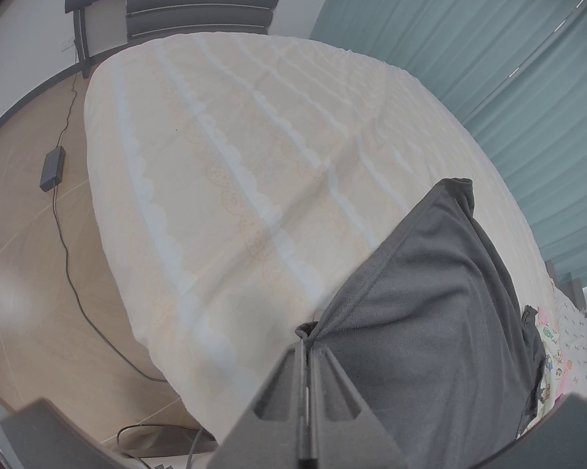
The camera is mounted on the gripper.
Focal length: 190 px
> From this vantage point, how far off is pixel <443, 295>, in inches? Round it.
6 in
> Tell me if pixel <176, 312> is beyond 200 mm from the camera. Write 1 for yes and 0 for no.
0
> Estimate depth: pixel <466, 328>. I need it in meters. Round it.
0.15 m
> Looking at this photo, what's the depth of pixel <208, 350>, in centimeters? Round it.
10 cm
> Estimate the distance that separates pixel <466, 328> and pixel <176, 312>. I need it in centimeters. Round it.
28 cm
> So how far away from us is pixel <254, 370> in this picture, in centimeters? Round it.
10 cm
